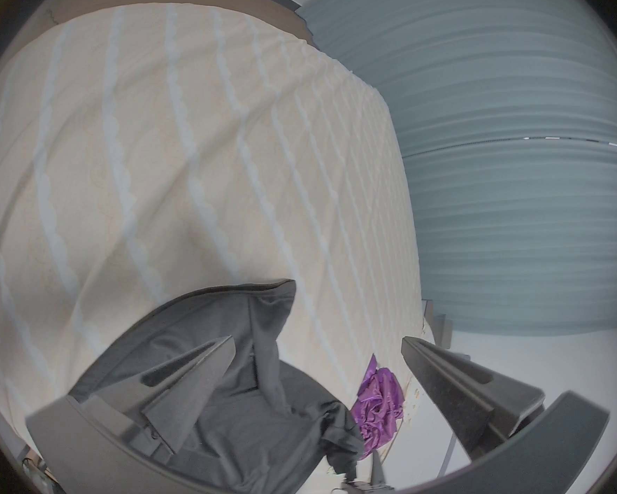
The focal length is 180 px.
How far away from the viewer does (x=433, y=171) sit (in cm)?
103.5

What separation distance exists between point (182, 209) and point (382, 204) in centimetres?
54.9

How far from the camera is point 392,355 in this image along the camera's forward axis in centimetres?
62.6

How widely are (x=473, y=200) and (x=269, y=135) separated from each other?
4.515ft

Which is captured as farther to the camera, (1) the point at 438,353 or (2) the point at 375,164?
(2) the point at 375,164

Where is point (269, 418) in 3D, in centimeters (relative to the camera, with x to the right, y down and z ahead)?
(-6.1, 25.1, 19.9)

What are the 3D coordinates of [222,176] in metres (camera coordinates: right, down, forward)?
(-0.096, -0.078, 0.185)

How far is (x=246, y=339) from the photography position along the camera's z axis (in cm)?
18.8

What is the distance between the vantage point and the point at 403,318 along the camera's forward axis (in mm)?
737

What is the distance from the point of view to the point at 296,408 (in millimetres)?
233

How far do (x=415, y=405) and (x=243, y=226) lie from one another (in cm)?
146.6

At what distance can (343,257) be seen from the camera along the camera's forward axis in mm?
359

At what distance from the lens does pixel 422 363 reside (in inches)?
2.52

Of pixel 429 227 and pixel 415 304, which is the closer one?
pixel 415 304

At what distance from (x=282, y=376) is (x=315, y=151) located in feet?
1.218

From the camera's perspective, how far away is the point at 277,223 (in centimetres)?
24.0

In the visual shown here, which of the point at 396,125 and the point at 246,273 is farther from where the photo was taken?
the point at 396,125

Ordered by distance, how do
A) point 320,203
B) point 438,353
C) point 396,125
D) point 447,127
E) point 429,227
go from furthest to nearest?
point 429,227 → point 396,125 → point 447,127 → point 320,203 → point 438,353

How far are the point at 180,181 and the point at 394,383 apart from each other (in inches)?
28.22

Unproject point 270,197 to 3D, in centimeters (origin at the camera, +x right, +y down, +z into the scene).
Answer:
(-5.1, -6.5, 23.3)

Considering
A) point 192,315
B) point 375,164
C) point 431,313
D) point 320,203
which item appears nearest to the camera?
point 192,315

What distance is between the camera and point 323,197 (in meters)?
0.317

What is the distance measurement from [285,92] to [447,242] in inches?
57.63
